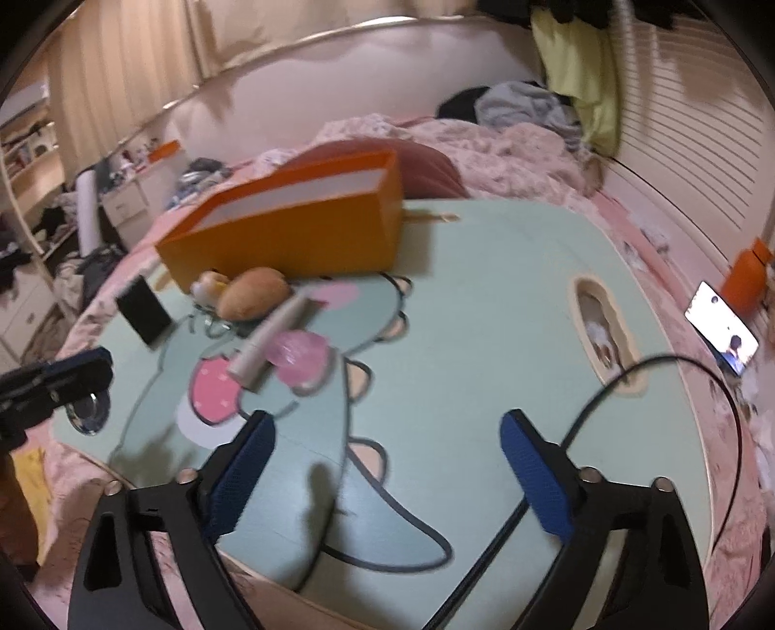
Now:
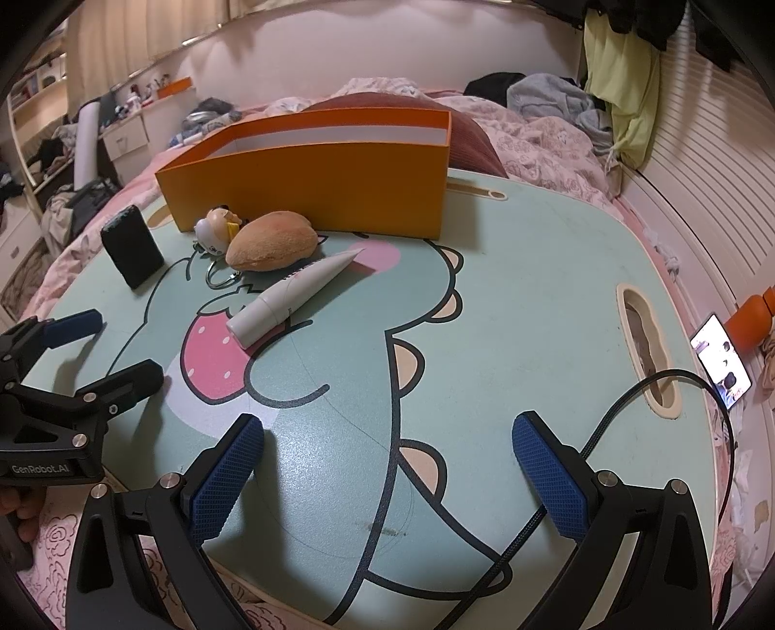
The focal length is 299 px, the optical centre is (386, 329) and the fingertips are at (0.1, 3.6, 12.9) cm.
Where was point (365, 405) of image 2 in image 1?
[324, 415]
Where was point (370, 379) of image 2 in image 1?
[328, 394]
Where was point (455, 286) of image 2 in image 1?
[402, 309]
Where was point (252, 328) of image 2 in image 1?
[242, 365]
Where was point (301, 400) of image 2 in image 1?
[277, 415]
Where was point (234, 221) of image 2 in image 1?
[222, 281]
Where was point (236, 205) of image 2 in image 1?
[223, 266]
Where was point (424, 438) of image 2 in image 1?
[370, 435]
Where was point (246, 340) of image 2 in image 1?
[238, 374]
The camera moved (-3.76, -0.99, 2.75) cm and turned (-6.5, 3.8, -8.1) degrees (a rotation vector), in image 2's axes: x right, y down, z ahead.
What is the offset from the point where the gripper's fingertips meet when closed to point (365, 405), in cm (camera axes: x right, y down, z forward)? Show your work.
Match in image 1: (324, 415)
Lens distortion: small
Without the rotation = (324, 415) rotated by (6.5, -3.8, 8.1) degrees = (296, 370)
Parallax in x = 296 - 365 = -69 px
Pixels from centre = 296 - 386 = -90 px
Depth = (focal length * move right - pixels from centre * move ahead) / parallax = (299 * (-3.76) - (-90) * 2.75) / (-69) = (-1124.24 - (-247.5)) / (-69) = -876.74 / (-69) = 12.7 cm
Right of the camera = (x - centre x) * depth / focal length = (365 - 386) * 12.7 / 299 = -0.9 cm
Down from the camera = (y - centre y) * depth / focal length = (405 - 329) * 12.7 / 299 = 3.2 cm
Offset = (right, down, depth) - fingertips = (-0.9, 3.2, 12.7) - (0.1, 3.6, 12.9) = (-1.0, -0.4, -0.2) cm
Between the fingers? yes
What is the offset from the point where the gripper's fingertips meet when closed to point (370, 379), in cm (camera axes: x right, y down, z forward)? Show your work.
Match in image 1: (328, 394)
Lens distortion: small
Without the rotation = (328, 394) rotated by (6.5, -3.8, 8.1) degrees = (302, 350)
Parallax in x = 302 - 370 = -68 px
Pixels from centre = 302 - 386 = -84 px
Depth = (focal length * move right - pixels from centre * move ahead) / parallax = (299 * (-3.76) - (-84) * 2.75) / (-68) = (-1124.24 - (-231)) / (-68) = -893.24 / (-68) = 13.1 cm
Right of the camera = (x - centre x) * depth / focal length = (370 - 386) * 13.1 / 299 = -0.7 cm
Down from the camera = (y - centre y) * depth / focal length = (379 - 329) * 13.1 / 299 = 2.2 cm
Offset = (right, down, depth) - fingertips = (-0.7, 2.2, 13.1) - (0.1, 3.6, 12.9) = (-0.8, -1.4, 0.2) cm
Between the fingers? maybe
